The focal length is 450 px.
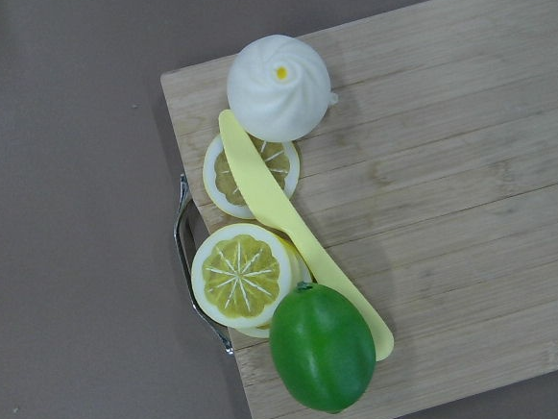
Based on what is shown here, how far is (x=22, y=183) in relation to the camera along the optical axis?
11.27 inches

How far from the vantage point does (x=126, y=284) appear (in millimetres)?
283

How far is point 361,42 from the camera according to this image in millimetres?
273

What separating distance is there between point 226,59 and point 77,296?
0.175 metres

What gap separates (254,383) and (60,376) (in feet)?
0.407

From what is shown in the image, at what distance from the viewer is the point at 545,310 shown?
0.265 metres

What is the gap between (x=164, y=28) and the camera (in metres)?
0.290

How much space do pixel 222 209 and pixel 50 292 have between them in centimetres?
12.4

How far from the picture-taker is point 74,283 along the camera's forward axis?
28.3cm

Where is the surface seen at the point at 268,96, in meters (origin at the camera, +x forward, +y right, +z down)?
(0.233, -0.006, -0.059)

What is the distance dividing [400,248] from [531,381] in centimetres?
12.1

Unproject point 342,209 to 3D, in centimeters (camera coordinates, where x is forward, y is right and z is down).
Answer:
(26.8, 3.8, 0.0)

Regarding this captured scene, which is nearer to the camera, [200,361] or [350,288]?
[350,288]

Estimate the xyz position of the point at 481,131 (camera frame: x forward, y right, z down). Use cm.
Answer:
(27.0, 12.2, -4.7)

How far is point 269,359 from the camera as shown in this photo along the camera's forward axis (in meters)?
0.265

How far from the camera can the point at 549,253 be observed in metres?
0.267

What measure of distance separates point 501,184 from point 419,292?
0.268ft

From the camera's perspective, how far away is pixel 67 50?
0.290m

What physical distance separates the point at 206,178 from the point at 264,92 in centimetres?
6.4

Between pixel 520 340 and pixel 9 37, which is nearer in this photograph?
pixel 520 340

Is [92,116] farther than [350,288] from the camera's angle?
Yes
